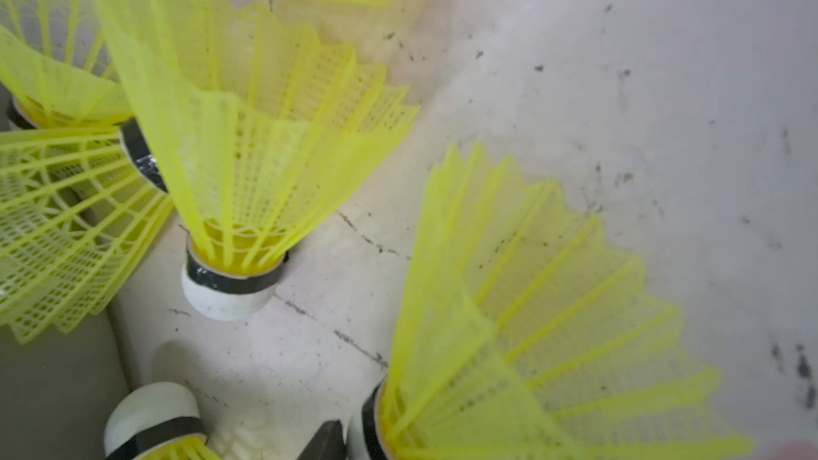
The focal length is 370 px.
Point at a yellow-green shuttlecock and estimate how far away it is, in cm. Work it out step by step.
Location: (34, 213)
Edge pixels: (31, 130), (41, 331)
Span in pixels = sqrt((41 - 31)^2 + (331 - 130)^2) = 201 px
Actual span: about 5.3 cm
Depth = focal length * actual span / span in pixels = 370 * 5.3 / 201 = 9.8 cm
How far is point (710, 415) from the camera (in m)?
0.084
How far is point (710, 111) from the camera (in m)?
0.081
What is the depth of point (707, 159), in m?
0.082
